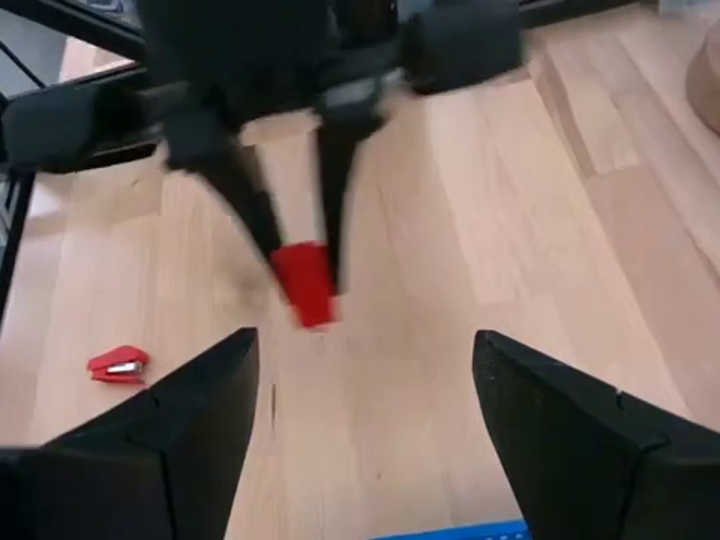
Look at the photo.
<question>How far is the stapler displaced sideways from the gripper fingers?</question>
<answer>Left 15.6 cm.</answer>
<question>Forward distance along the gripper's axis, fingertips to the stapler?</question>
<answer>Around 20.2 cm.</answer>
